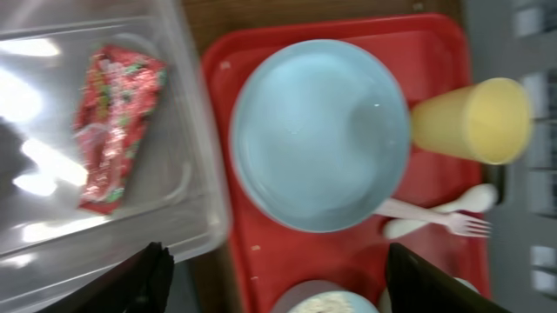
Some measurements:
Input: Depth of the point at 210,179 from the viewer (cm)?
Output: Looks like 25.7 cm.
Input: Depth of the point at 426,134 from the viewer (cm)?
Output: I'd estimate 29.0 cm.
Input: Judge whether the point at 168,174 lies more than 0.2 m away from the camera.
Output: Yes
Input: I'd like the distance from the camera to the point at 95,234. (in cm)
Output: Depth: 24.2 cm.
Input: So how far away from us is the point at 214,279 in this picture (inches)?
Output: 10.7 in, roughly.
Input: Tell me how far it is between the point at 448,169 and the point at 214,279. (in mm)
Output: About 292 mm, straight-line.
